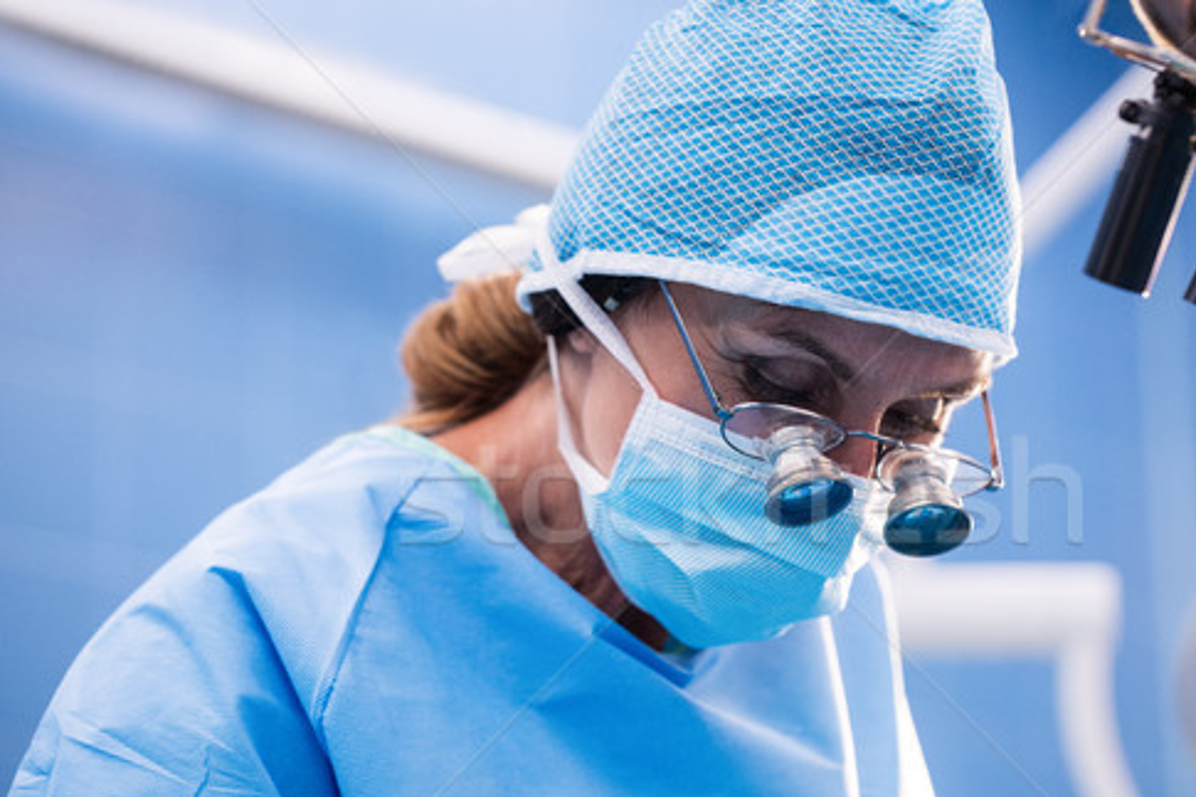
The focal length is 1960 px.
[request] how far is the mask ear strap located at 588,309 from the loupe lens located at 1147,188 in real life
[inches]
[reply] Approx. 9.4 in.
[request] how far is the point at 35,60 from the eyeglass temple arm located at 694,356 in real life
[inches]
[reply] Approx. 17.2 in.
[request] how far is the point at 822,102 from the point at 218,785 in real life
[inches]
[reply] Approx. 14.1 in.
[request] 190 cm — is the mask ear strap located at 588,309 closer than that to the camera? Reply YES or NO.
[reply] YES.
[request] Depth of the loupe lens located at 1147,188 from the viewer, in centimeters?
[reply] Approx. 77.6 cm.
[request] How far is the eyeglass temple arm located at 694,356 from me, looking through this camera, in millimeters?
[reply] Approx. 820 mm.
